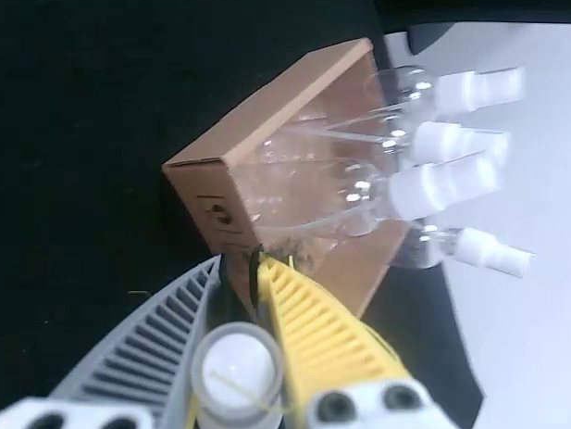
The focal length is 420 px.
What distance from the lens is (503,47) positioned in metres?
1.239

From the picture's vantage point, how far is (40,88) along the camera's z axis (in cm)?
18.1

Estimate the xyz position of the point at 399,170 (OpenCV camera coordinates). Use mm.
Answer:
(56, -22, 206)

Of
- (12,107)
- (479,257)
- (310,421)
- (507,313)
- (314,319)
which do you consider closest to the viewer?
(310,421)

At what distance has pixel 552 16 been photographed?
0.430 metres

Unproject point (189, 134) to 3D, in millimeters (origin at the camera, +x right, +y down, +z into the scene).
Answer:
(-55, -46, 241)

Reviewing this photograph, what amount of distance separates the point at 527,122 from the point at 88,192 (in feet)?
3.928

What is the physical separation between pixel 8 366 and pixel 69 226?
0.063 meters

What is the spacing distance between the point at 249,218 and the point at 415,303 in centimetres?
33.7

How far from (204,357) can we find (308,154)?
23.1cm

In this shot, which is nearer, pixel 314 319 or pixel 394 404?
pixel 394 404

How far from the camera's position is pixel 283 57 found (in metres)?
0.300

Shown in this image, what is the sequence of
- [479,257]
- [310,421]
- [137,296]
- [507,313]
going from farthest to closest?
[507,313]
[479,257]
[137,296]
[310,421]

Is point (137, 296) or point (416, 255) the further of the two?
point (416, 255)

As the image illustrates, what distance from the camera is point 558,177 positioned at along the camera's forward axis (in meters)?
1.006

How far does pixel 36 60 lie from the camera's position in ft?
0.589

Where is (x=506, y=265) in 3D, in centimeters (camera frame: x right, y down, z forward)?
(13.2, 3.0, 25.5)

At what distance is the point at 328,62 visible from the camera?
0.865 ft

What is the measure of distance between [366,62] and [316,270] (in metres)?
0.157

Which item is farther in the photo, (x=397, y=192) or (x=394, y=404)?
(x=397, y=192)

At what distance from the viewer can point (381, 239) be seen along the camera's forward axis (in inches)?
13.23

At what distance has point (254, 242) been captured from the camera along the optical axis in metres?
0.218

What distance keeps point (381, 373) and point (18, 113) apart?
176mm
